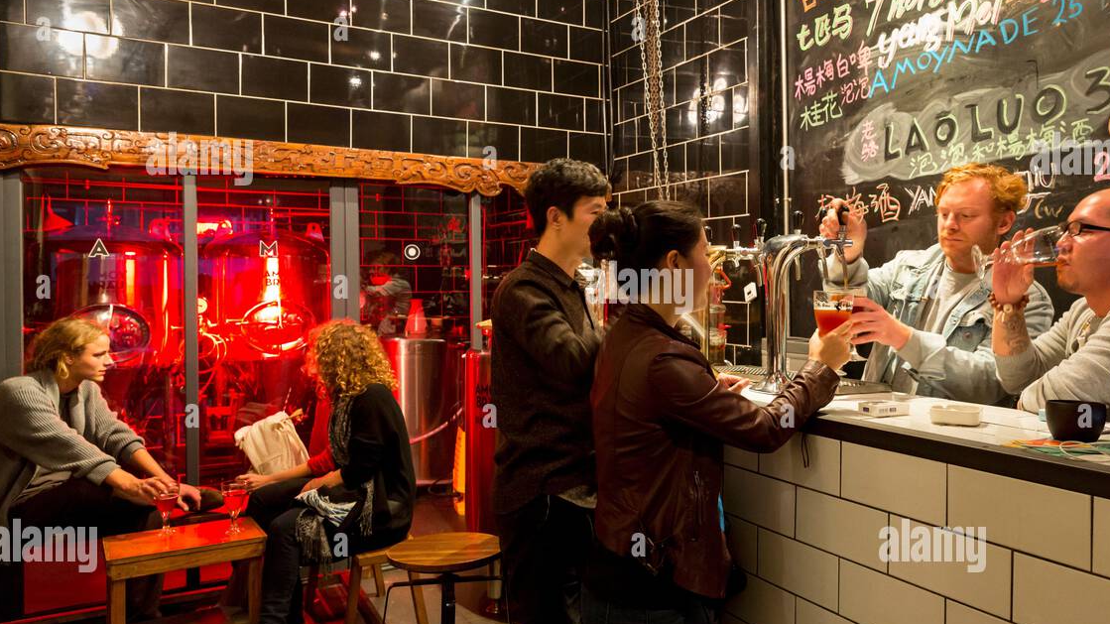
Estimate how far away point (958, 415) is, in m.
1.480
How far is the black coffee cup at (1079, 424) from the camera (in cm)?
128.3
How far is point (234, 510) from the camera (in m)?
3.246
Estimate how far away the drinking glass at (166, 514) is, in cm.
327.3
